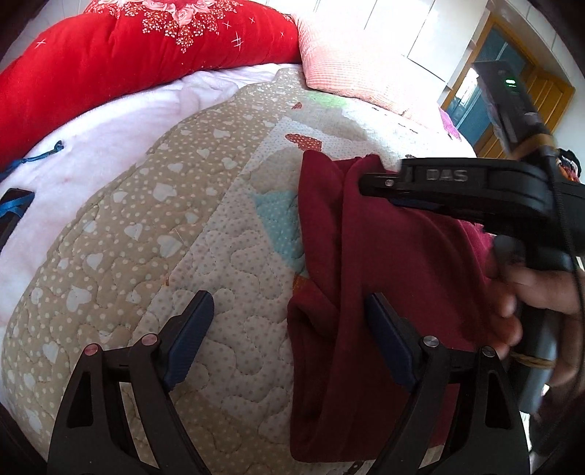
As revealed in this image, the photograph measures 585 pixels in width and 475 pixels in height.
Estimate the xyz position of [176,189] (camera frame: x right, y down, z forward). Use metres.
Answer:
(-0.093, -0.042, 0.167)

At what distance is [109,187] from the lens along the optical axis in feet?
0.475

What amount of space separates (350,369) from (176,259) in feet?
0.415

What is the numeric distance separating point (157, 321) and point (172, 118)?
265 millimetres

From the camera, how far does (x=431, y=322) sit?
0.131 m

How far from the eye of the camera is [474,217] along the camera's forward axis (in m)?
0.095

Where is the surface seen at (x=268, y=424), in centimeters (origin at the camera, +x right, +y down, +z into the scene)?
(-1.2, 10.6, 9.6)

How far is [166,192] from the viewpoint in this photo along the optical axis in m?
0.162

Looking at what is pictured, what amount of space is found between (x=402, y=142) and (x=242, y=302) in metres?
0.420

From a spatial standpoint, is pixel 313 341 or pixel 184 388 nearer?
pixel 184 388

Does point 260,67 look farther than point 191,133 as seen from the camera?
Yes

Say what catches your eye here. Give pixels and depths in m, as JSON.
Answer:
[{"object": "garment", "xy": [383, 263], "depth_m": 0.151}]

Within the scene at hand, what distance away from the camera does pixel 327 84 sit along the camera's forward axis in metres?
0.393

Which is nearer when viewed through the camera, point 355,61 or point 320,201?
point 320,201

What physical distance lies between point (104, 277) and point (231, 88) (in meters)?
0.347

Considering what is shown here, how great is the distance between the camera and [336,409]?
93 mm

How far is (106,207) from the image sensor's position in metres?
0.136

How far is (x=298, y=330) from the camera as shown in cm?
13.1
